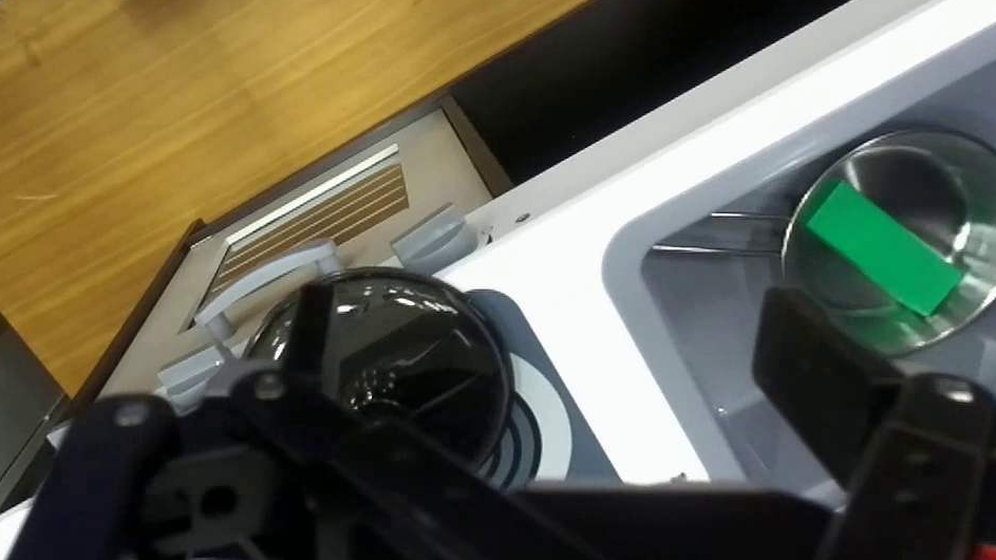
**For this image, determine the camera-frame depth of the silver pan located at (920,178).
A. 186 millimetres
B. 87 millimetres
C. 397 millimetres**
C.

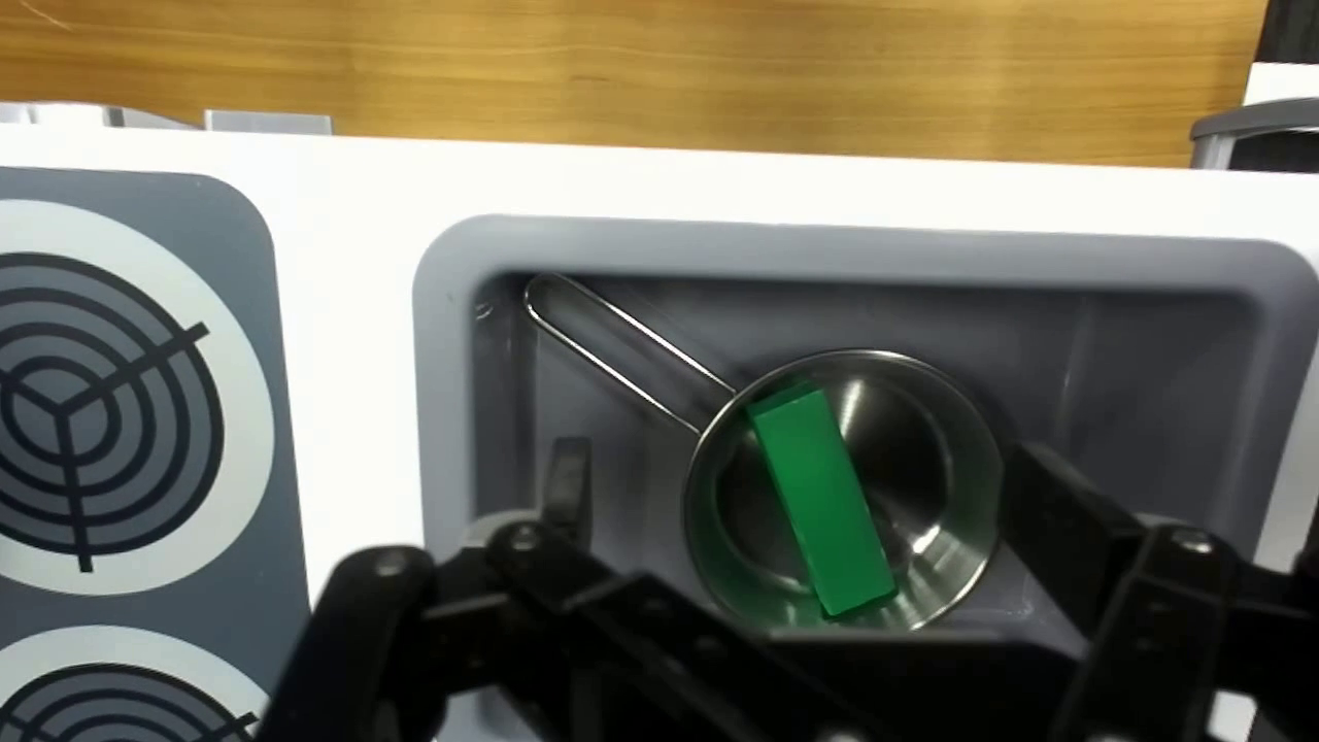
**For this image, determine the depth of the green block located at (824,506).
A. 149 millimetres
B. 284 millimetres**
B.

